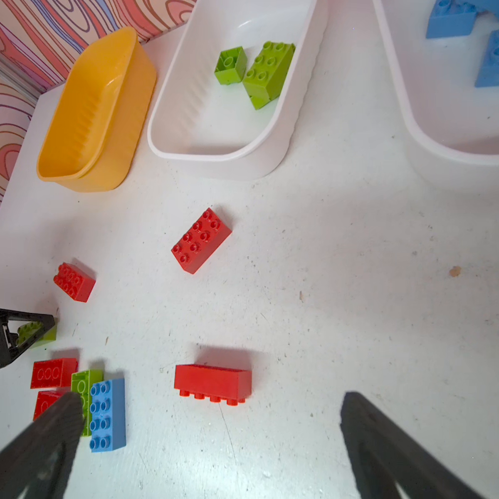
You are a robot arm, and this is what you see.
If this shot were printed on clear film and looked at from the back, would the blue brick seen at (108, 421) appear on the left or right of the red lego seen at (208, 233)?
[1] right
[2] left
1
A horizontal line sweeps up the photo from the bottom edge. Which of the lime green lego seen at (263, 82) or the blue brick seen at (108, 421) does it touch first?
[1] the blue brick
[2] the lime green lego
1
If you scanned the image starting at its left edge, which would you reach last, the red lego seen at (208, 233) or the blue brick seen at (108, 421)?
[1] the red lego
[2] the blue brick
1
